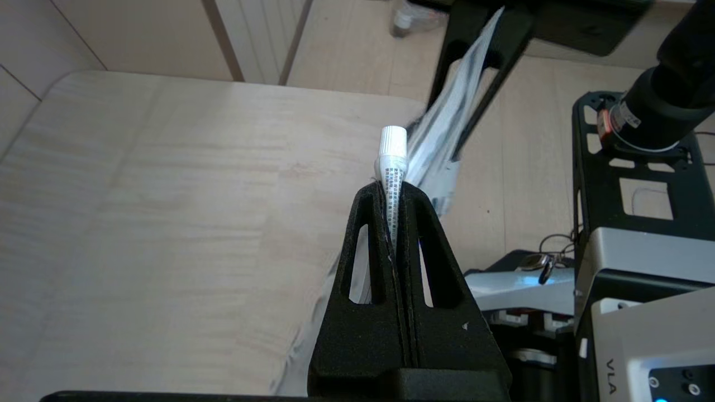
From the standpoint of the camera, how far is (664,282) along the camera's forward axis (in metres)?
0.402

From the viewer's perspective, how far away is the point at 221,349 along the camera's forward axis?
23.1 centimetres

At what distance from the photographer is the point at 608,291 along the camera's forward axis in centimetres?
41.0

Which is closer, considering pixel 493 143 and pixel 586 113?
pixel 586 113

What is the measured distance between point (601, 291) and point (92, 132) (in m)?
0.544

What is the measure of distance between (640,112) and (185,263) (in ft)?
1.701

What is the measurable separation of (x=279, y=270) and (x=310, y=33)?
1.396 meters

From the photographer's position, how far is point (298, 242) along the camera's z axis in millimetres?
263

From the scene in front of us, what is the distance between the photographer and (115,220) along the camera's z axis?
27.2 centimetres

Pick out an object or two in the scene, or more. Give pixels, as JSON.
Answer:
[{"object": "tube", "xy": [392, 162]}]

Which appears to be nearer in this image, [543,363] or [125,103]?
[125,103]

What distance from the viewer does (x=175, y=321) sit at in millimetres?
239

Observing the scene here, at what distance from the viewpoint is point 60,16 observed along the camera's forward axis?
0.963 feet

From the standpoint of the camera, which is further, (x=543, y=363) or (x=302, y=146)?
(x=543, y=363)

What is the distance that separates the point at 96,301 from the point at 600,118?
1.964 feet

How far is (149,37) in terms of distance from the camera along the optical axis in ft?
0.981

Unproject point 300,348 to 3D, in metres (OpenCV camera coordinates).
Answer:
(-0.037, 0.092, 0.230)

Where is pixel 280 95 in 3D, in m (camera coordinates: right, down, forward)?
(-0.069, -0.098, 0.324)
